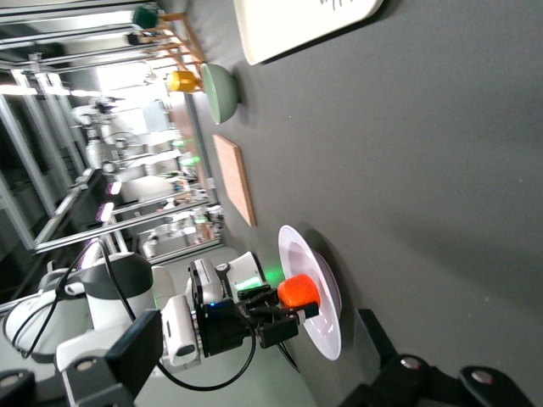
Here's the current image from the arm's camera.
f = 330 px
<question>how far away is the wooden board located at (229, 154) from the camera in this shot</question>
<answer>The wooden board located at (229, 154) sits about 954 millimetres away.</answer>
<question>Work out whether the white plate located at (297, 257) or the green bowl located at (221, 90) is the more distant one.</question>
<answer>The green bowl is farther.</answer>
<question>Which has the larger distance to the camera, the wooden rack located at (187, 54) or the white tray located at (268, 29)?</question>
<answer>I'd go with the wooden rack.</answer>
